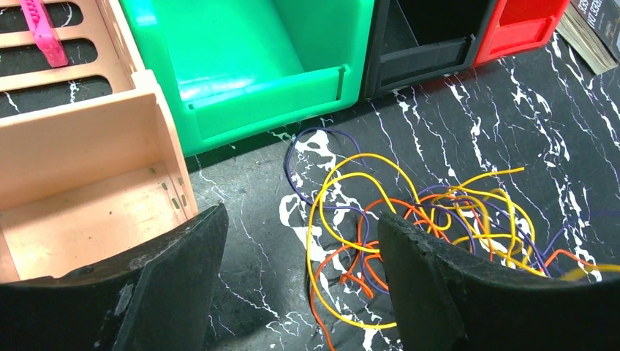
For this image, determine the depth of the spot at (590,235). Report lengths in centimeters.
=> 31.8 cm
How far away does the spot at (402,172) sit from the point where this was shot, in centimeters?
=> 24.7 cm
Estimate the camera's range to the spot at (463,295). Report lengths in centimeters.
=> 7.3 cm
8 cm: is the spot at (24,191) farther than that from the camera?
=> Yep
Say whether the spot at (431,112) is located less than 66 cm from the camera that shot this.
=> Yep
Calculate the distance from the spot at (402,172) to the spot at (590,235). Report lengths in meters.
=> 0.235 m
